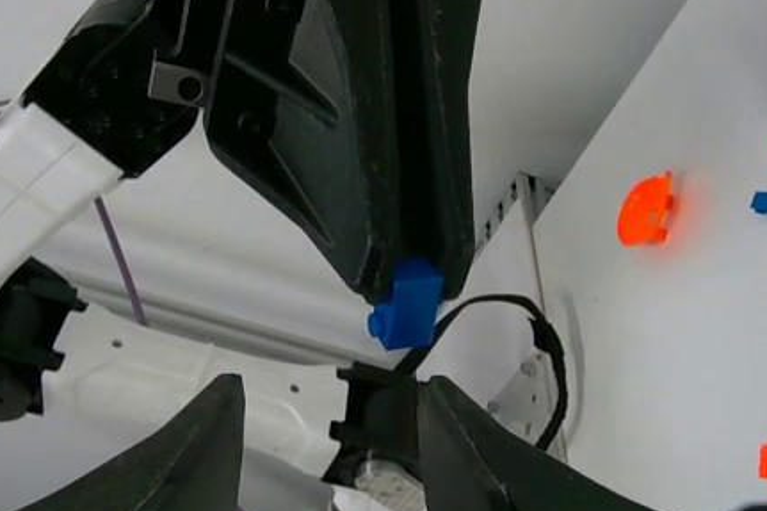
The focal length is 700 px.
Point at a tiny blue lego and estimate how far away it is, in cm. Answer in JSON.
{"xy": [404, 317], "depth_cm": 13.3}
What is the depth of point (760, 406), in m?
0.342
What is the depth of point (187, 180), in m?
0.812
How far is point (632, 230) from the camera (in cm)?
47.1
